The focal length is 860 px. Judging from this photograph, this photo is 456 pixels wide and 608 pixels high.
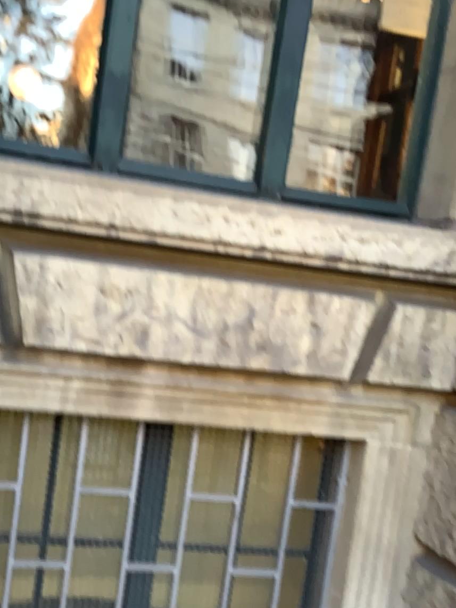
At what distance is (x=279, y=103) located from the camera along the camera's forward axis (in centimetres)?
280

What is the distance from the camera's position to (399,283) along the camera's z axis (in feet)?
8.67

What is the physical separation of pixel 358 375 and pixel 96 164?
1015 mm

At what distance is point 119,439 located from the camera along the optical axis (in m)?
2.60

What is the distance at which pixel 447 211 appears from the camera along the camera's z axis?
2744 mm

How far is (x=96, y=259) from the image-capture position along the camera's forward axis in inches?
92.1

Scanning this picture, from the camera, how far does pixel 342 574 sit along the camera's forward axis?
9.02 feet

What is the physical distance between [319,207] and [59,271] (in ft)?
2.59

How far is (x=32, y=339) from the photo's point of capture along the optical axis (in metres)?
2.30

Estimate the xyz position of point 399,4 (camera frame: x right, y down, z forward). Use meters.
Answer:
(0.90, -1.58, 4.71)

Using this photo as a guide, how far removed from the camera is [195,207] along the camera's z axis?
2367mm

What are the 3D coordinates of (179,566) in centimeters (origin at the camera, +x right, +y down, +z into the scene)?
(-16, 85, 270)

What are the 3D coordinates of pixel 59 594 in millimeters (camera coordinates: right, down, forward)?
(-522, 903, 2578)

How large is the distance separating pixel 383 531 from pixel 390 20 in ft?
9.99

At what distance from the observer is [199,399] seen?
2516mm

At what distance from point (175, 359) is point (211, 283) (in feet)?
0.78

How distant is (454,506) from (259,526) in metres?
0.62
